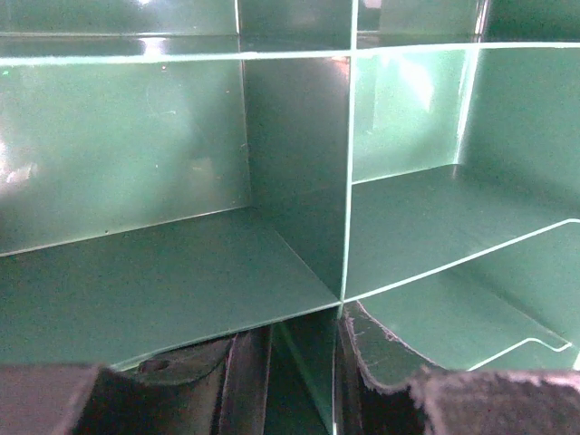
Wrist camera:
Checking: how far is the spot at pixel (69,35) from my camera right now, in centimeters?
10.9 centimeters
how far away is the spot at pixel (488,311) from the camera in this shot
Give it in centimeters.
17.8 centimeters
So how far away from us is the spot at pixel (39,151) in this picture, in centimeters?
11.7 centimeters
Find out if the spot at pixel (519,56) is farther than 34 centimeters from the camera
no
